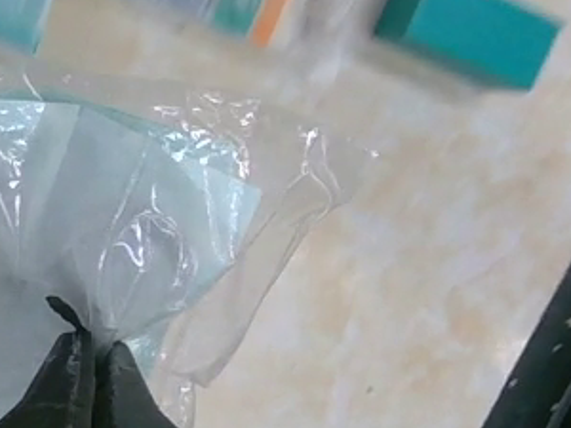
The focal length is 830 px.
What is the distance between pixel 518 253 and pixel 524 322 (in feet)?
0.091

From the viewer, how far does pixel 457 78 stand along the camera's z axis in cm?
32.1

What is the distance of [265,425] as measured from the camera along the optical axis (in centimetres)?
31.8

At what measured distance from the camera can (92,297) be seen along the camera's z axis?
0.435 ft

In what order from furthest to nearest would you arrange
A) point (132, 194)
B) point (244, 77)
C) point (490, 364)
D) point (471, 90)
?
point (490, 364) → point (471, 90) → point (244, 77) → point (132, 194)

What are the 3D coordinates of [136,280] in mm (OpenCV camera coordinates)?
(-25, 11, 134)

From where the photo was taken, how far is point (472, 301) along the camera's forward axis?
0.338m

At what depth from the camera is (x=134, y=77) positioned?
0.281m

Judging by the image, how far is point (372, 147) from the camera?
31.5 centimetres

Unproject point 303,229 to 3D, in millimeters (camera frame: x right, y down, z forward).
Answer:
(5, 6, 305)

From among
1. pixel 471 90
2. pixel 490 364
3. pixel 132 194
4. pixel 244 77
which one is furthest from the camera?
pixel 490 364

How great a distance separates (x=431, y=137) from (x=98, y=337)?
8.33 inches

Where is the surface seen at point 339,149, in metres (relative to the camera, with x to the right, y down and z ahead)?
(0.017, -0.023, 0.308)

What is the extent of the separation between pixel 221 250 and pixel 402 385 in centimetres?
21.2

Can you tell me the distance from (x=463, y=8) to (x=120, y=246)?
19.1cm

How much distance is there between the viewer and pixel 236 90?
0.296 meters

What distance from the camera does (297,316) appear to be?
1.035ft

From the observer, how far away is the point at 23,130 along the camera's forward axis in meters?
0.127

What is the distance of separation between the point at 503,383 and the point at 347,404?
0.065 metres

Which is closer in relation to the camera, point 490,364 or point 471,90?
point 471,90

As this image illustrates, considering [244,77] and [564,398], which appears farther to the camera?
[564,398]

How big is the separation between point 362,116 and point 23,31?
0.126 metres

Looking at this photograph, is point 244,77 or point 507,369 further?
point 507,369
